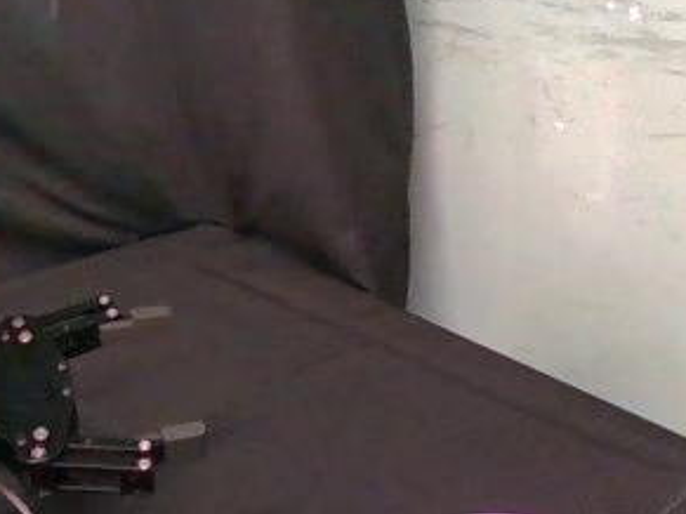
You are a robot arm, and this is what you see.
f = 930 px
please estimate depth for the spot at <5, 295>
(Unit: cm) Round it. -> 81 cm
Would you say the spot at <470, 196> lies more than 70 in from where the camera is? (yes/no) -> No
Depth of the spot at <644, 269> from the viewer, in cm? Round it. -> 87 cm
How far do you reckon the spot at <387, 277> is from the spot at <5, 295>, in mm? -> 385 mm
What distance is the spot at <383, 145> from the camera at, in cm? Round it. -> 96 cm
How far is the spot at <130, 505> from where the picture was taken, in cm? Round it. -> 52 cm
